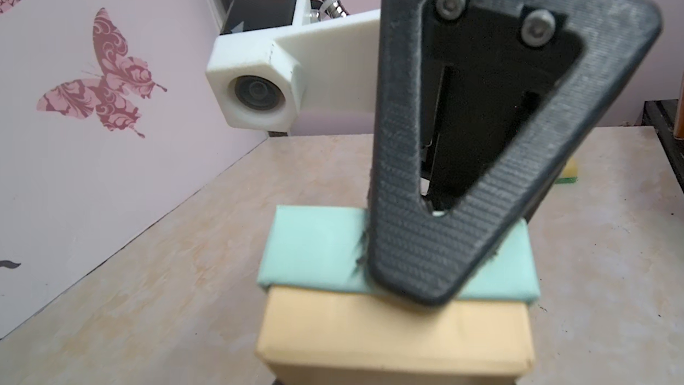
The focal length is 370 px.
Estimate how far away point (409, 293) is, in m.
0.063
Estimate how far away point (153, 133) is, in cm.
62.9
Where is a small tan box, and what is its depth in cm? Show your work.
Position in the image: (365, 354)
Edge pixels: (257, 345), (533, 363)
Size in pixels = sqrt((533 - 257)^2 + (363 - 345)^2) = 277 px
Actual size: about 4.7 cm
Depth = focal length * actual size / size in pixels = 370 * 4.7 / 277 = 6.3 cm
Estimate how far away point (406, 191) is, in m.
0.071
